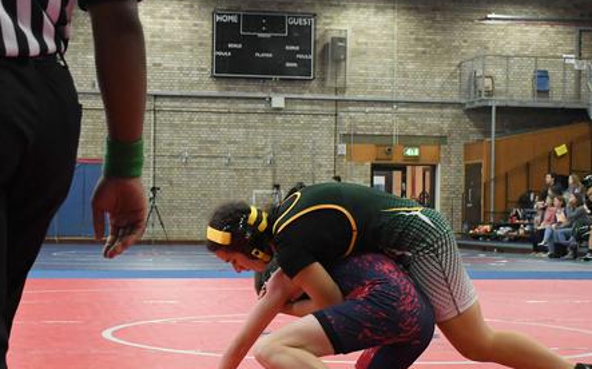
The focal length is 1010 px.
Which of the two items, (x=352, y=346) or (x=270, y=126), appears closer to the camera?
(x=352, y=346)

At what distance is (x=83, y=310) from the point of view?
8.46m

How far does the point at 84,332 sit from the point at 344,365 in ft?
7.15

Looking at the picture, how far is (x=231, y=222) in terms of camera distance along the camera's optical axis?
3.78 metres

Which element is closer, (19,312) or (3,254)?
(3,254)

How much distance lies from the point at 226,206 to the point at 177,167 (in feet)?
72.7

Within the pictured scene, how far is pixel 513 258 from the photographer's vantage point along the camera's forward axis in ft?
64.4

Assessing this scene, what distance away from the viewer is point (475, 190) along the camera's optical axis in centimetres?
2729

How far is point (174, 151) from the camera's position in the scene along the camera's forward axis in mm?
25861

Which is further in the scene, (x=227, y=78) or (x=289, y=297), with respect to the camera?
(x=227, y=78)

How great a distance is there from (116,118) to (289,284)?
86.1 inches

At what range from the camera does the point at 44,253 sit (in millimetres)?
19262

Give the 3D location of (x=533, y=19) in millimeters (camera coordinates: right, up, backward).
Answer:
(6380, 4421, -27833)

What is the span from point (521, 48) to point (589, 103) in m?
2.33

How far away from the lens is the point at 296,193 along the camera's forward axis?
3.90 m

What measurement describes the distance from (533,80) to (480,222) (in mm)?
4052

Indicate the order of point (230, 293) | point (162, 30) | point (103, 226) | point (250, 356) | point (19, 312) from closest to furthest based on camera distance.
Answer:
point (103, 226) < point (250, 356) < point (19, 312) < point (230, 293) < point (162, 30)

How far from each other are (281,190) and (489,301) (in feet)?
55.8

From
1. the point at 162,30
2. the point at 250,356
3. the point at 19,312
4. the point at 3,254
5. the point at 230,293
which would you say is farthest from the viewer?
the point at 162,30

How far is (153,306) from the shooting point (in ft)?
29.3

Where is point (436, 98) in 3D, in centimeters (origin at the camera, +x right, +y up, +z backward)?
(373, 228, -2735)

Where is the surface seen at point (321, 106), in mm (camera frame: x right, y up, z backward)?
(654, 2035, -26668)

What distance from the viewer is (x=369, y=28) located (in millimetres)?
27052
